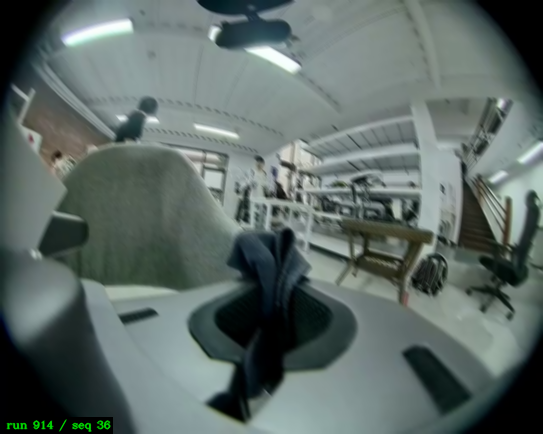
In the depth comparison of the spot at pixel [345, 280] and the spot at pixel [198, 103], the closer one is the spot at pixel [345, 280].
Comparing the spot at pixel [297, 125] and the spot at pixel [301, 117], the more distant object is the spot at pixel [297, 125].
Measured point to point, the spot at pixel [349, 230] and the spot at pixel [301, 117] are 3.03 meters apart.
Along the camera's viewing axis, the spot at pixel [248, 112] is 2.61 meters out.
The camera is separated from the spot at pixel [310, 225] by 1.92 meters.
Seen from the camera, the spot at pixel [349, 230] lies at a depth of 0.84 meters.
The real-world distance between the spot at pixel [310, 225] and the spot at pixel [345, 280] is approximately 0.97 meters.
